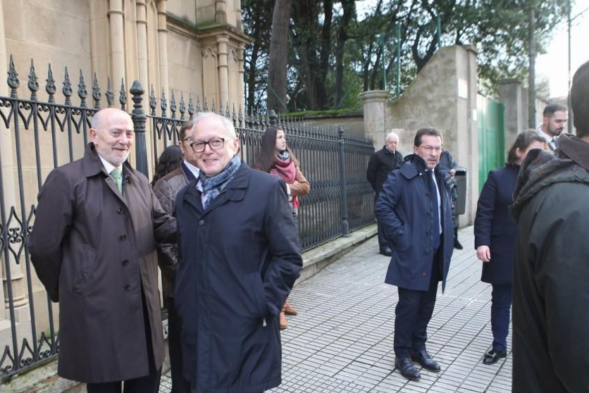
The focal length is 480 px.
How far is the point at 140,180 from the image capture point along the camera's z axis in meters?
2.71

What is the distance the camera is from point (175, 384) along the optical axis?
302 cm

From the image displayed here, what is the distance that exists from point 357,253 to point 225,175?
5940 millimetres

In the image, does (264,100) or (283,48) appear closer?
(283,48)

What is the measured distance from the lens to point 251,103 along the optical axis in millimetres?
16088

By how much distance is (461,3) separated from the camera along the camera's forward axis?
1749 centimetres

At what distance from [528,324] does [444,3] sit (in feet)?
61.0

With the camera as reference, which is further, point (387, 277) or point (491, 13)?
point (491, 13)

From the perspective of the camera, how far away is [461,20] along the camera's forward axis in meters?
17.7

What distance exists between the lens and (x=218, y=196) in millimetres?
2294

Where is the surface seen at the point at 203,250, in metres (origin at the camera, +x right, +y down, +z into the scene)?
(-0.42, 0.25, 2.24)

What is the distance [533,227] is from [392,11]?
62.3 feet

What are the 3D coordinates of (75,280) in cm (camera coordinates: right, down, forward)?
(-106, 41, 231)

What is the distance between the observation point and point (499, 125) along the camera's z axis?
13.9m

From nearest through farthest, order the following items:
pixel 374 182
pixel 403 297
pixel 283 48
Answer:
pixel 403 297 → pixel 374 182 → pixel 283 48

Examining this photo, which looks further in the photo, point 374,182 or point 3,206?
point 374,182

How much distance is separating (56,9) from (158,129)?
2830 mm

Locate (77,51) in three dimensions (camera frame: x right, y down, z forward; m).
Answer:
(-2.77, -1.85, 6.13)

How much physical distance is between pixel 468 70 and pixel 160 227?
30.7ft

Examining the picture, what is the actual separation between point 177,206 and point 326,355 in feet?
7.58

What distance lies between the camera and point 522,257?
1.40m

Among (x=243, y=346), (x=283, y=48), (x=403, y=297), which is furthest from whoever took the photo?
(x=283, y=48)

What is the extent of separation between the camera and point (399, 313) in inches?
146
